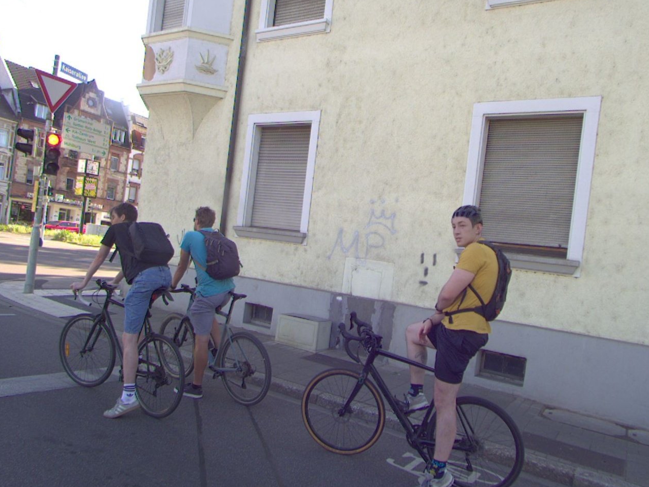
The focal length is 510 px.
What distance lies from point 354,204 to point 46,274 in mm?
11172

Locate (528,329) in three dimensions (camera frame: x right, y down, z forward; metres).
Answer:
(2.51, 1.02, 6.14)

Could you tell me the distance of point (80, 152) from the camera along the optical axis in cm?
1084

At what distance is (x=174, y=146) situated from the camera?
10047mm

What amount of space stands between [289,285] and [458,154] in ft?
10.8

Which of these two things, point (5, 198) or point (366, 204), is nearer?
point (366, 204)

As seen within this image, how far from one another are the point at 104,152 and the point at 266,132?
4.39 m

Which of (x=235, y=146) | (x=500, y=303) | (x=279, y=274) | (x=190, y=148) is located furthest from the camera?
(x=190, y=148)

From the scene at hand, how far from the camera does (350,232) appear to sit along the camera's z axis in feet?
25.4

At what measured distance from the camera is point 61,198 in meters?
58.2

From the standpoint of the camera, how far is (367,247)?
7.53 m

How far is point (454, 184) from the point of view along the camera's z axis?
693 cm

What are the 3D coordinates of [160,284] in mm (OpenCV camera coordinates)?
(-1397, 341, 4365)

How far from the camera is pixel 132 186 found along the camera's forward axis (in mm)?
68031

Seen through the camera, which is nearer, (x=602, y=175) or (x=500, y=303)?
(x=500, y=303)

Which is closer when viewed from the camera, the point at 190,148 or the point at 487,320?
the point at 487,320

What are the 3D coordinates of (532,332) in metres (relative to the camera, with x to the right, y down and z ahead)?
(2.56, 1.05, 6.16)

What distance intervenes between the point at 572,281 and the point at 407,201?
2407 mm

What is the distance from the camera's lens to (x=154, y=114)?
410 inches

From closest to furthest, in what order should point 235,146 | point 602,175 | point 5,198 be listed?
point 602,175, point 235,146, point 5,198

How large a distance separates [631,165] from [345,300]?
408 cm

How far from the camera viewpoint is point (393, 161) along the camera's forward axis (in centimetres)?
743

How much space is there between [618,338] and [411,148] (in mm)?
3556
